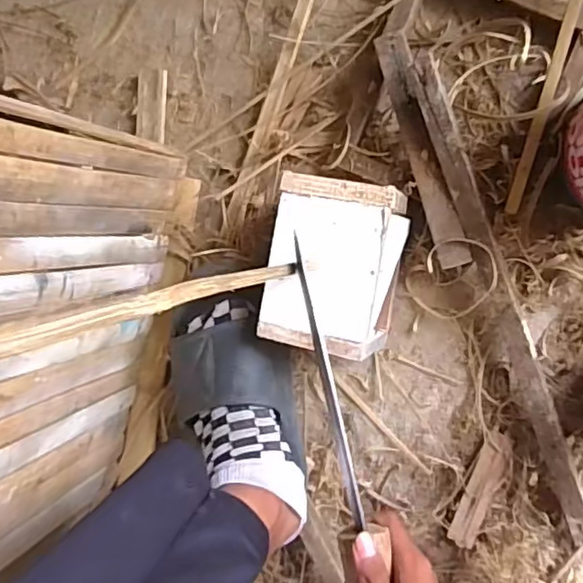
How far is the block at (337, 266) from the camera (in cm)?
59.0
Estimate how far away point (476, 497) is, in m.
0.636
